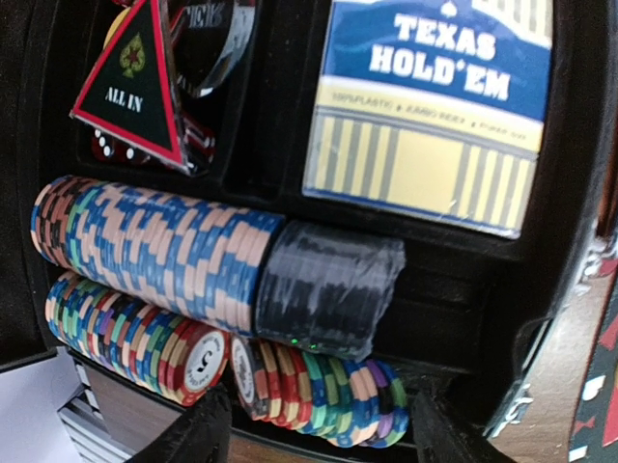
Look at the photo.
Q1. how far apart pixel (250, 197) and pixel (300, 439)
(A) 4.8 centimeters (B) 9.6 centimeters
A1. (B)

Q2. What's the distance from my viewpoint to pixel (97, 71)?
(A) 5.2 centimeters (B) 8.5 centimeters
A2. (B)

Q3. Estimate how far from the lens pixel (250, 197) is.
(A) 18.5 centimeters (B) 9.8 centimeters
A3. (B)

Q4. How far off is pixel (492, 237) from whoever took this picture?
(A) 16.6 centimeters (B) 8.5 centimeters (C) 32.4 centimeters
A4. (B)

